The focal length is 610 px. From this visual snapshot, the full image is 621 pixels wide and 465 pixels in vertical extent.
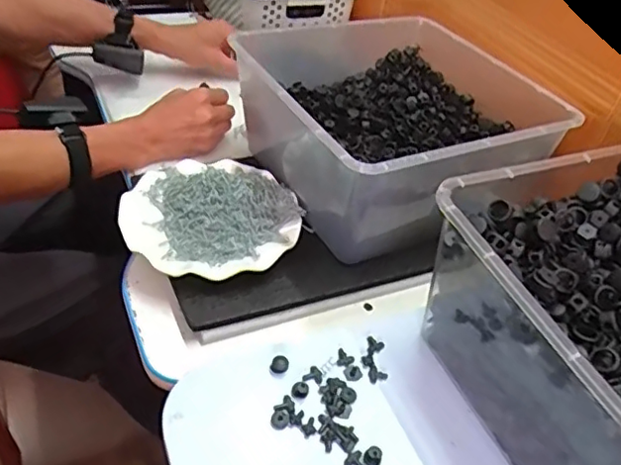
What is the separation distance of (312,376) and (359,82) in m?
0.470

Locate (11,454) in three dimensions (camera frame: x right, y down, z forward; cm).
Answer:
(-53.8, 40.0, 108.9)

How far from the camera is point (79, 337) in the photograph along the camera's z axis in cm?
81.8

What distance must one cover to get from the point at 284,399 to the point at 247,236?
0.226 m

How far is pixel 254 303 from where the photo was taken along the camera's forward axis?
576 mm

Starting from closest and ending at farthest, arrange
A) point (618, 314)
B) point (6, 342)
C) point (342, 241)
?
point (618, 314) → point (342, 241) → point (6, 342)

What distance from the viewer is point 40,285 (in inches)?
31.23

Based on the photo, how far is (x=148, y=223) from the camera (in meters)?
0.630

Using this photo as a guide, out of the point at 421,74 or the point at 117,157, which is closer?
the point at 117,157

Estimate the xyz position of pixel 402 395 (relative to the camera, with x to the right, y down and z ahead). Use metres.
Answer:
(0.070, 0.123, 0.458)

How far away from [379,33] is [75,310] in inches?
26.16

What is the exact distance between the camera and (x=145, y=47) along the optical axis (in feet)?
2.991

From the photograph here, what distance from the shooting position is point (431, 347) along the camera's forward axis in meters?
0.488

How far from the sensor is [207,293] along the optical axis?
571 mm

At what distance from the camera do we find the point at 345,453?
0.418 metres

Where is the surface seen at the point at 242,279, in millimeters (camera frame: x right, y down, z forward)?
(-66, 45, 585)

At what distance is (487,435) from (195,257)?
0.318m

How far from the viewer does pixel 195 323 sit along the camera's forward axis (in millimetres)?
553

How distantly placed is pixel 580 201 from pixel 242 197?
336 millimetres

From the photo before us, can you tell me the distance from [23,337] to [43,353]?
0.158 ft

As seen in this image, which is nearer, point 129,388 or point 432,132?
point 432,132

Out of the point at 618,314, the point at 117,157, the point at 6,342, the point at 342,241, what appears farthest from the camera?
the point at 6,342

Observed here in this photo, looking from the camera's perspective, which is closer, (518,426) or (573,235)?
(518,426)
